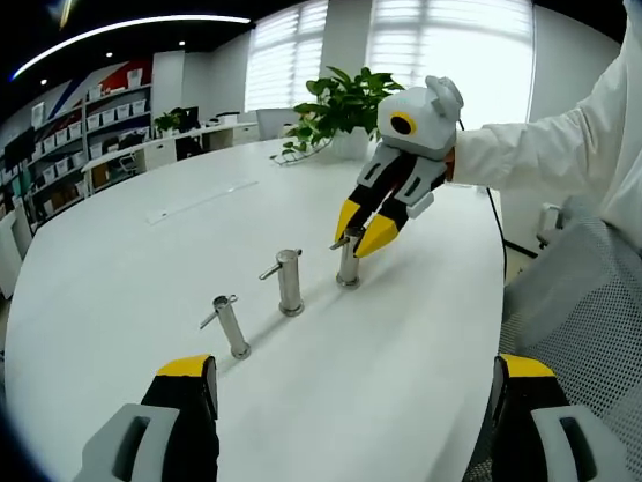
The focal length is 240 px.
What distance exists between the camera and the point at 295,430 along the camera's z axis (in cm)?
13.8

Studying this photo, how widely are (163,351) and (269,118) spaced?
171.4cm

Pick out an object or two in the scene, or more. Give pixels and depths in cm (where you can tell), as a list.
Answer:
- mesh chair (613, 317)
- potted plant (341, 103): 73.9 cm

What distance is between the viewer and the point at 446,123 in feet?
0.639

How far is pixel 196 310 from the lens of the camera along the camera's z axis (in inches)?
9.24

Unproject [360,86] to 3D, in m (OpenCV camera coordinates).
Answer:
(0.128, -0.572, 0.768)

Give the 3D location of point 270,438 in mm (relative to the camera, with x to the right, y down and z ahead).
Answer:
(-41, 138, 131)

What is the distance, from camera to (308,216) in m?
0.434

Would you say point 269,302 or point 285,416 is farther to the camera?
point 269,302

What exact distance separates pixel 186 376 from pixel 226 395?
0.356 feet

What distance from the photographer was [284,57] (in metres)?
2.857

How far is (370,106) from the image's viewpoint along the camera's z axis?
74.6 cm

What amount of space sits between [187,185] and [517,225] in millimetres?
2592

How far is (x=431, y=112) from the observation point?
18.4cm

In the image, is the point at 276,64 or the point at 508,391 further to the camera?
the point at 276,64

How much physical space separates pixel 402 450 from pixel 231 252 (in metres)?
0.307

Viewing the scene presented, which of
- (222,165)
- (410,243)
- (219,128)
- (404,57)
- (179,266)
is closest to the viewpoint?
(179,266)

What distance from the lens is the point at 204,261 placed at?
0.310 meters
